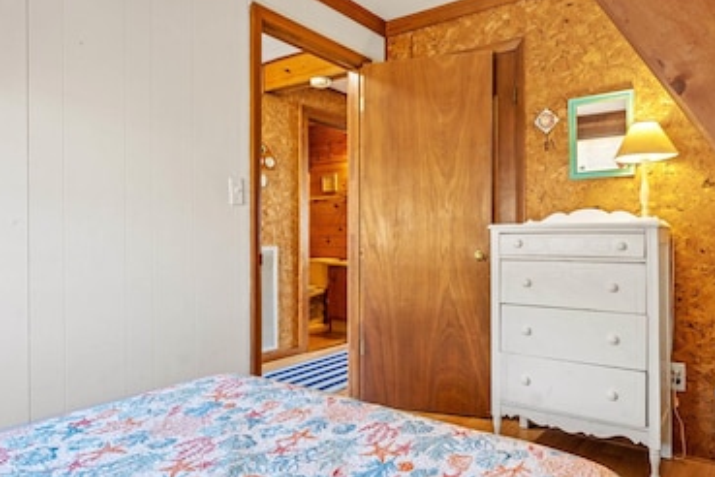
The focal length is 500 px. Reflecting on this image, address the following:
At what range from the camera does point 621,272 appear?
77.9 inches

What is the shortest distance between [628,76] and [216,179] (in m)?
2.07

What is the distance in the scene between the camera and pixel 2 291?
1774mm

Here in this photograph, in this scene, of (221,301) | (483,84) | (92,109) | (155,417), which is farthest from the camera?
(483,84)

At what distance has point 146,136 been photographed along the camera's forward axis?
2.12 metres

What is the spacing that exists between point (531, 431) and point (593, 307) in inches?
35.8

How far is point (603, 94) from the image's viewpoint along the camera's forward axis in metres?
2.46

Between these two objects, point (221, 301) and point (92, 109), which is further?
point (221, 301)

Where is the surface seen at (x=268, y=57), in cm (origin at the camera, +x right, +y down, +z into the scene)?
(-68, -144, 412)

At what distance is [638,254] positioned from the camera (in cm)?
194

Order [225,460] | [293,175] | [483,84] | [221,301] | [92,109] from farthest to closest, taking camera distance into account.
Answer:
[293,175]
[483,84]
[221,301]
[92,109]
[225,460]

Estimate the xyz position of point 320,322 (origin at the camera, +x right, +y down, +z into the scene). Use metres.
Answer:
(-0.39, 1.02, 6.07)

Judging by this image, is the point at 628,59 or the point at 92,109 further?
the point at 628,59

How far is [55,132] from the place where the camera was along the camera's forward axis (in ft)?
6.20

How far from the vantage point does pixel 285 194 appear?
16.1 ft

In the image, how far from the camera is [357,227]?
128 inches

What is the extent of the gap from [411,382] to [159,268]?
159cm

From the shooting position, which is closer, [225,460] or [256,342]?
[225,460]

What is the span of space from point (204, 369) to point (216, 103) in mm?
1186

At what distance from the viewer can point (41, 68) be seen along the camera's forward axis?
1865mm

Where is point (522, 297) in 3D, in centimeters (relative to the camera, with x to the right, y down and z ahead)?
(78, 28, 226)

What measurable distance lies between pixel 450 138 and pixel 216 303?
156cm

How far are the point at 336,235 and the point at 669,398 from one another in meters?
4.42
